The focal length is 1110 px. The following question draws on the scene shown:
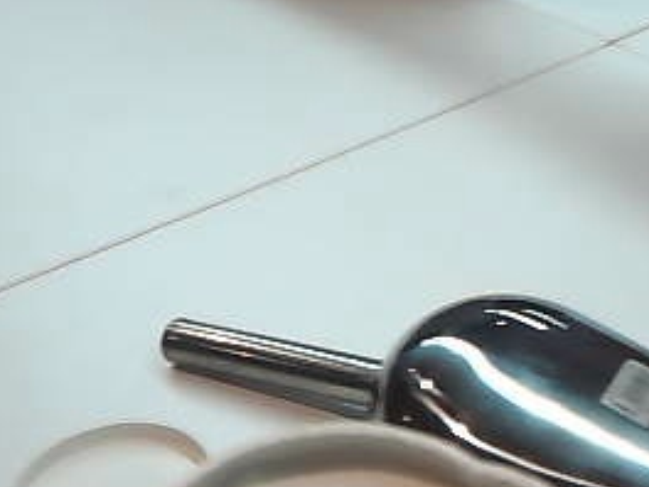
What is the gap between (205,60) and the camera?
28.86 inches

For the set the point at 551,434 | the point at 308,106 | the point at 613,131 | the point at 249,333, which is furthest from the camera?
the point at 308,106

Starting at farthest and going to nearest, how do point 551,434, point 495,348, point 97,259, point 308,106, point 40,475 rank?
point 308,106, point 97,259, point 495,348, point 551,434, point 40,475

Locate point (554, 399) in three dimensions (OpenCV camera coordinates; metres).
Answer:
(0.078, 0.053, 0.373)

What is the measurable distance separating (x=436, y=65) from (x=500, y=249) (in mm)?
212

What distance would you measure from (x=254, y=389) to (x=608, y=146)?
25.5 centimetres

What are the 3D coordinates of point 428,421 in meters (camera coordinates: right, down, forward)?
(0.035, 0.061, 0.379)

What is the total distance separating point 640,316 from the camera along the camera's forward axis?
1.546 ft

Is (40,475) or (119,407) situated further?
(119,407)

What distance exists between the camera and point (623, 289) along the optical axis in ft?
1.605

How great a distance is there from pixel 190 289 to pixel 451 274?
0.119m

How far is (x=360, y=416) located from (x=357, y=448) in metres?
0.338

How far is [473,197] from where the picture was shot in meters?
0.565

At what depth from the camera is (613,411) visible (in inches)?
14.45

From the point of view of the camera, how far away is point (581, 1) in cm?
76.9

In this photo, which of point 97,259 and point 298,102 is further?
point 298,102

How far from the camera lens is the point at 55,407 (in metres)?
0.463

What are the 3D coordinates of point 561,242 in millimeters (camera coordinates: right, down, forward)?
(113, -1, 524)

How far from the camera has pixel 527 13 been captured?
0.760 metres

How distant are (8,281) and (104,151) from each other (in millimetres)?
123

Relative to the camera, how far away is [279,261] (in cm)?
53.2

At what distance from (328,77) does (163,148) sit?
120 millimetres
